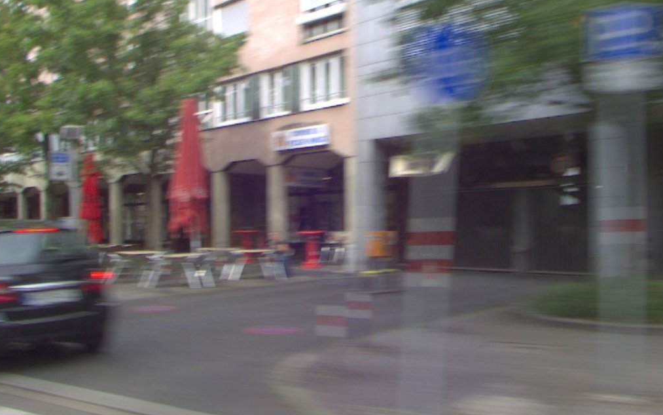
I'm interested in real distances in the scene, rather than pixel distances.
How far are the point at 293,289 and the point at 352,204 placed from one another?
489cm

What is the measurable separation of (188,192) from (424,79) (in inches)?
492

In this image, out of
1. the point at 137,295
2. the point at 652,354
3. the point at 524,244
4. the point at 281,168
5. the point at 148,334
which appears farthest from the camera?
the point at 281,168

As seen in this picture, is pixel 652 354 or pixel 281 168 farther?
pixel 281 168

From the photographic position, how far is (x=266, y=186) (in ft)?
84.1

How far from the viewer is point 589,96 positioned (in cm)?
991

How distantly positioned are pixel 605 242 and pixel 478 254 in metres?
8.98

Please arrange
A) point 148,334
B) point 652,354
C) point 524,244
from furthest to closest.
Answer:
1. point 524,244
2. point 148,334
3. point 652,354

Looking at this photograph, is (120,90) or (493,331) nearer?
(493,331)

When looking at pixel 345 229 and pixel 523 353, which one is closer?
pixel 523 353

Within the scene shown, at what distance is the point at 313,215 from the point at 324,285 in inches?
369

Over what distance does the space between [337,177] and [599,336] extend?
51.6ft

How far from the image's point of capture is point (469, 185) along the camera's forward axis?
1939 centimetres

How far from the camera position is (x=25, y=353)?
7.77 metres

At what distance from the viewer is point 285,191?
70.6ft

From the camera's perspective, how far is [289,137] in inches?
818

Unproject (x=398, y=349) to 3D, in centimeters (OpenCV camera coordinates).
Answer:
(83, 166, 780)

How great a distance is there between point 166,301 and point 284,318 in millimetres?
3218

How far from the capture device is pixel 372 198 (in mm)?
18374

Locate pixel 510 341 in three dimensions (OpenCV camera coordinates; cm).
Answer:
(230, 166, 822)

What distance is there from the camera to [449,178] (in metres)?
21.4

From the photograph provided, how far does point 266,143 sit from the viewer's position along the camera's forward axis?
21.9 meters

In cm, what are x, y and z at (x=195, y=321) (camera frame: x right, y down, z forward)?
(-215, 173, 1007)
